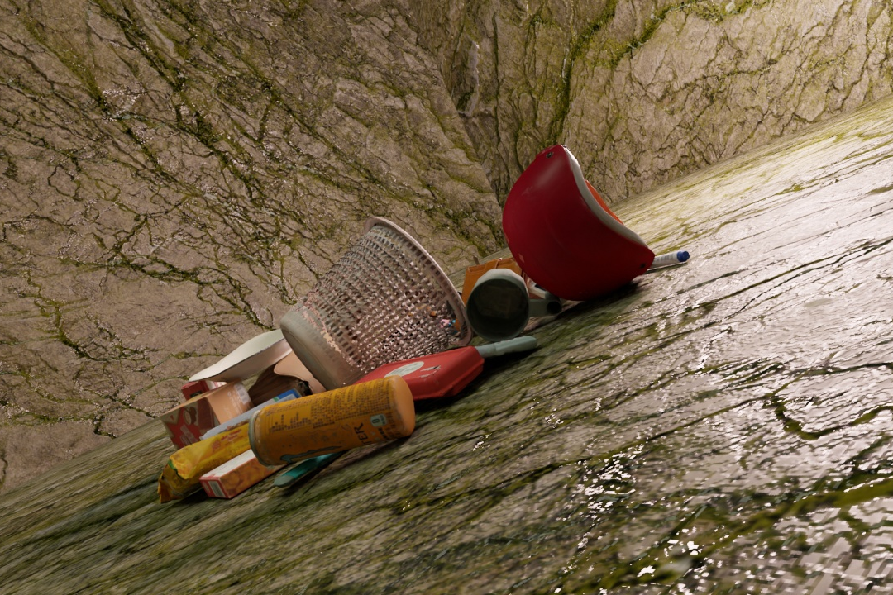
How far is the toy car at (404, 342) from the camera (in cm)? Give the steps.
Edges: (378, 365), (431, 352)
Physical size: about 8.8 cm
Size in pixels = sqrt((431 - 378)^2 + (365 - 352)^2) = 55 px
Focal length: about 760 px
Distance from the camera = focal length * physical size / size in pixels = 760 * 8.8 / 55 = 121.6 cm
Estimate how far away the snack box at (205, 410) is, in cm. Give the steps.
Edges: (168, 434), (247, 392)
Physical size: about 12.8 cm
Size in pixels = sqrt((247 - 168)^2 + (434 - 392)^2) = 89 px
Distance from the camera = focal length * physical size / size in pixels = 760 * 12.8 / 89 = 109.3 cm
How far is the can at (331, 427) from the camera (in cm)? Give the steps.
Edges: (249, 439), (413, 403)
Physical size: about 15.8 cm
Size in pixels = sqrt((413 - 249)^2 + (439 - 403)^2) = 168 px
Distance from the camera = focal length * physical size / size in pixels = 760 * 15.8 / 168 = 71.5 cm
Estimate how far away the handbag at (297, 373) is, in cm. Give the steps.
Edges: (250, 386), (338, 387)
Physical size: about 13.9 cm
Size in pixels = sqrt((338 - 250)^2 + (387 - 386)^2) = 88 px
Distance from the camera = focal length * physical size / size in pixels = 760 * 13.9 / 88 = 120.0 cm
